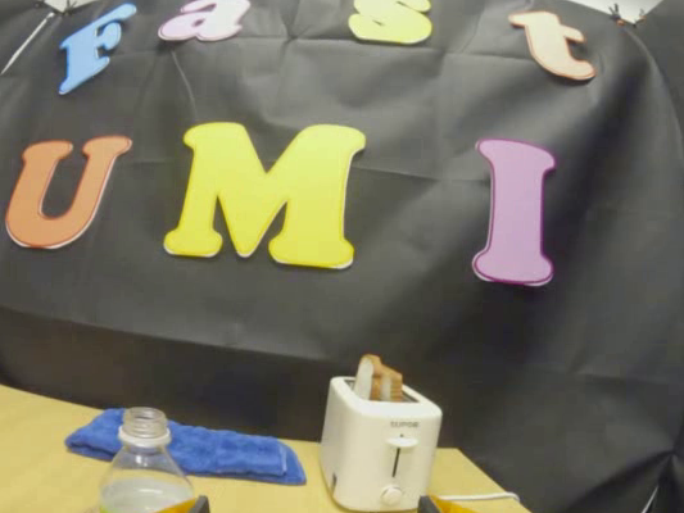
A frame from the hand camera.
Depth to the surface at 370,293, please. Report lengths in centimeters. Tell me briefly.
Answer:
The surface at 370,293 appears at a camera distance of 70.8 centimeters.
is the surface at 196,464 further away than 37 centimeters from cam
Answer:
yes
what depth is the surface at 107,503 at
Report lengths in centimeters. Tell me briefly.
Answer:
In camera coordinates, the surface at 107,503 has a depth of 18.2 centimeters.
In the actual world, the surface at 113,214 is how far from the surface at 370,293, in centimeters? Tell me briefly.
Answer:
Taking depth into account, the surface at 113,214 and the surface at 370,293 are 57.8 centimeters apart.
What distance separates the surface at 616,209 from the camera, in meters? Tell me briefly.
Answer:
In camera coordinates, the surface at 616,209 has a depth of 0.693 meters.
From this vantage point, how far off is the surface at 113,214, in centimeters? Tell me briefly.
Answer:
The estimated depth of the surface at 113,214 from the camera is 79.8 centimeters.
